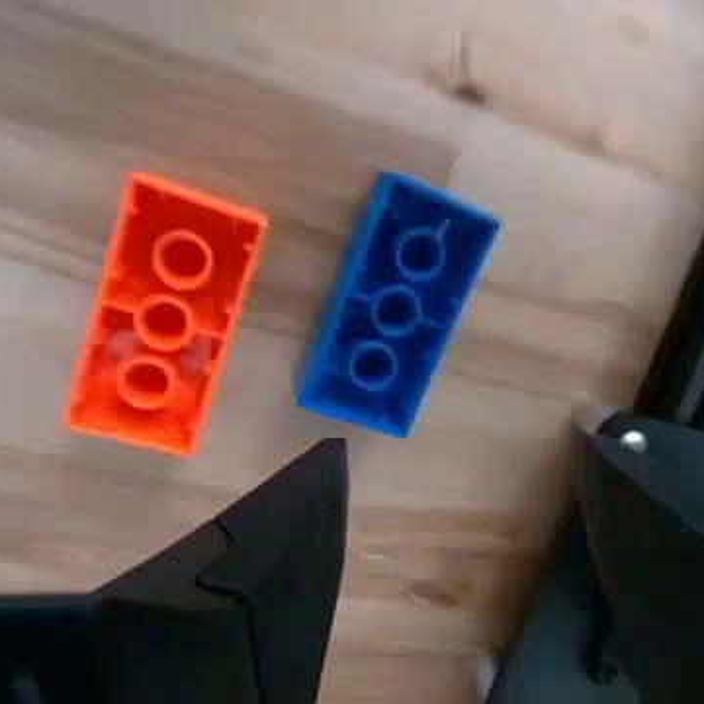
**Question:** If the picture were gradually cropped from its right side, which of the blue block at pixel column 423, row 241 or the orange-red block at pixel column 188, row 237 would survive longer?
**Answer:** The orange-red block

**Question:** Which would survive longer if the image were gradually cropped from the right: the orange-red block at pixel column 188, row 237 or the blue block at pixel column 423, row 241?
**Answer:** The orange-red block

